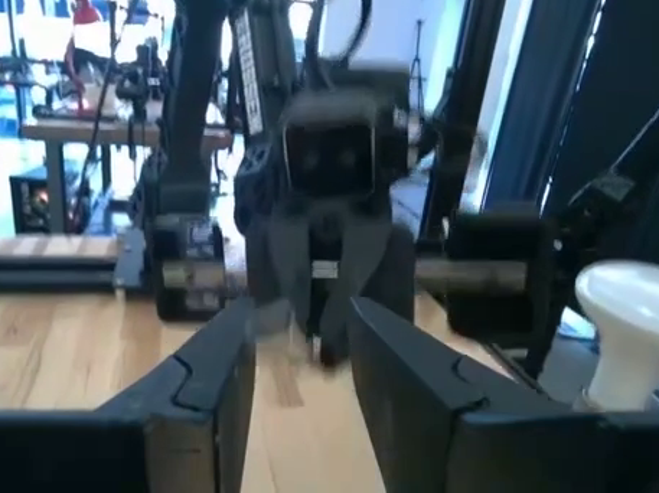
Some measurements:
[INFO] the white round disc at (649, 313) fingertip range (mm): 284
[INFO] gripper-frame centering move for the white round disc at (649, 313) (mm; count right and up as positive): (225, -84)
